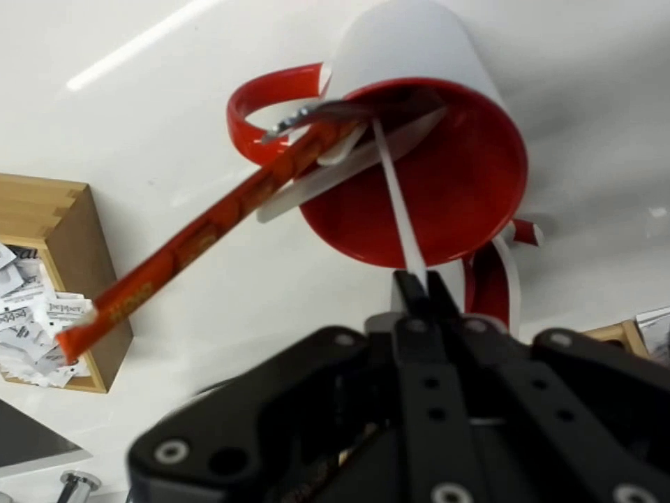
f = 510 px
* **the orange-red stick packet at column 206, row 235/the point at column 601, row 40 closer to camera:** the orange-red stick packet at column 206, row 235
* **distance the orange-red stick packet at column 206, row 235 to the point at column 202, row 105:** 7.3 in
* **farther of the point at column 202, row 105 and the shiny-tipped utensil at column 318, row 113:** the point at column 202, row 105
